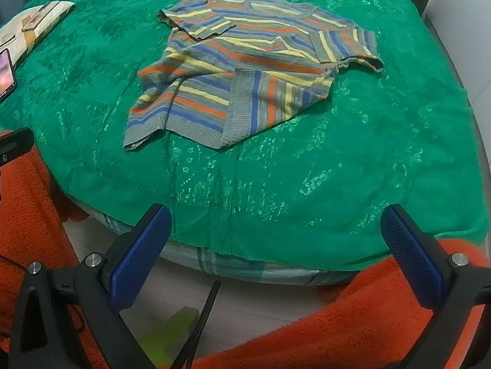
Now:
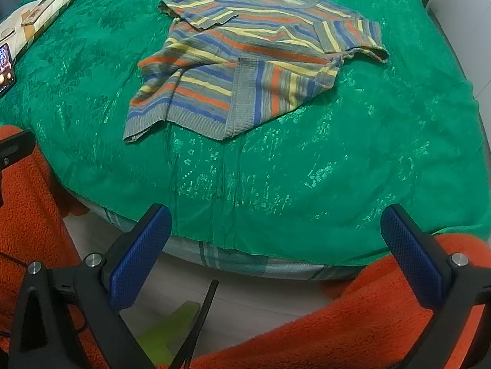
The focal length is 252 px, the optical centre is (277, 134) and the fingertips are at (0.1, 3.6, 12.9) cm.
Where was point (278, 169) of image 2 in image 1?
[274, 176]
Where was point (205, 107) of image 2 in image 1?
[203, 116]
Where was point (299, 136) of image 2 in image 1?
[294, 145]
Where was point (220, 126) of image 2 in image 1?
[217, 135]
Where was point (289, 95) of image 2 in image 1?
[285, 104]
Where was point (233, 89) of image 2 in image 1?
[230, 99]
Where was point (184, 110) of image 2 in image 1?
[182, 119]
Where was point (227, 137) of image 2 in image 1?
[224, 146]
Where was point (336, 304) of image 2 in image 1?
[330, 307]
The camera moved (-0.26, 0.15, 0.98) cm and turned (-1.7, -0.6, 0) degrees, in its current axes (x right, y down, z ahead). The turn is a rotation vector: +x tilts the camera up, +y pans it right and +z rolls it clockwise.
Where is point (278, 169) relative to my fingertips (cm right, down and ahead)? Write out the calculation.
Same point in image 1: (274, 176)
Lens distortion: small
With the camera's turn undone = (274, 176) rotated by (1.7, 0.6, 0) degrees = (277, 168)
Shift in x = 277 - 278 = -1 px, too small to triangulate
Estimated depth: about 32.3 cm
Right of the camera = (x - centre x) * depth / focal length = (278 - 277) * 32.3 / 252 = 0.1 cm
Down from the camera = (y - centre y) * depth / focal length = (169 - 134) * 32.3 / 252 = 4.5 cm
From the fingertips = (right, down, depth) - fingertips = (0.1, 4.5, 32.3) - (0.1, 3.6, 12.9) = (0.0, 0.9, 19.4) cm
Is that point where the fingertips would close? no
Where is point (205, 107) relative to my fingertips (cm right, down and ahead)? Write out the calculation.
Same point in image 1: (203, 116)
Lens distortion: small
With the camera's turn undone = (203, 116) rotated by (1.7, 0.6, 0) degrees = (206, 109)
Shift in y = 109 - 107 = 2 px, too small to triangulate
Estimated depth: about 34.7 cm
Right of the camera: about -10.2 cm
Down from the camera: about -3.8 cm
From the fingertips = (right, down, depth) - fingertips = (-10.2, -3.8, 34.7) - (0.1, 3.6, 12.9) = (-10.3, -7.4, 21.8) cm
Is that point where the fingertips would close? no
